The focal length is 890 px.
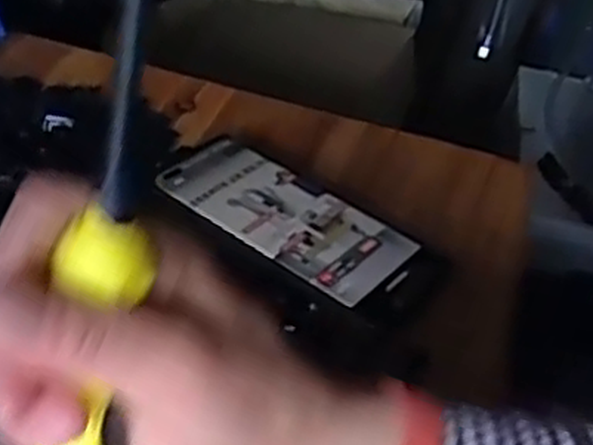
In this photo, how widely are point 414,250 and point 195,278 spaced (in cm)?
26.6

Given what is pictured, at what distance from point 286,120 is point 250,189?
0.363 feet

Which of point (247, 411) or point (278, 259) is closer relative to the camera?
point (247, 411)

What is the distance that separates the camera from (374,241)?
49.0cm

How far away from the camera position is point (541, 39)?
1.347 meters

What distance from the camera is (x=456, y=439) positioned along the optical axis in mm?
280

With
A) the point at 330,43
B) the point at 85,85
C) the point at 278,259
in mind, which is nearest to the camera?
the point at 278,259

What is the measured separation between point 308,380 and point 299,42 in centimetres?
96.8

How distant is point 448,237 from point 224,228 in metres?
0.132

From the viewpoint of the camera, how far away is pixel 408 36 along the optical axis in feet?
3.590

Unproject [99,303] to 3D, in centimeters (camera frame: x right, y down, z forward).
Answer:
(-5.0, 2.1, 22.0)

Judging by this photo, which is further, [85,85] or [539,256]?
[539,256]

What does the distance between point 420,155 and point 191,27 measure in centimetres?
70.1

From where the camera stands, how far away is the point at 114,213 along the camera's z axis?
219 millimetres

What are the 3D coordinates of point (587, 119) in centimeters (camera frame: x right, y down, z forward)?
(30.7, -11.0, 99.7)

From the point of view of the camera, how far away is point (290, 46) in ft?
3.902

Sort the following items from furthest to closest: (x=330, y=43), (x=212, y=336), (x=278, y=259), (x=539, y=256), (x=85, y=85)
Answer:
1. (x=330, y=43)
2. (x=539, y=256)
3. (x=85, y=85)
4. (x=278, y=259)
5. (x=212, y=336)

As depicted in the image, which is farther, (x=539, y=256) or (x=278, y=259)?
(x=539, y=256)

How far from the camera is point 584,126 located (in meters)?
0.997

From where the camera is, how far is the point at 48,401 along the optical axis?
21.9 centimetres

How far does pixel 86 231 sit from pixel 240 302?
1.97 inches

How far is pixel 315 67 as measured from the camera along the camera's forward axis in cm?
119.9

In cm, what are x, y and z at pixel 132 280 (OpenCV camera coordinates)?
(-4.2, 1.5, 22.4)
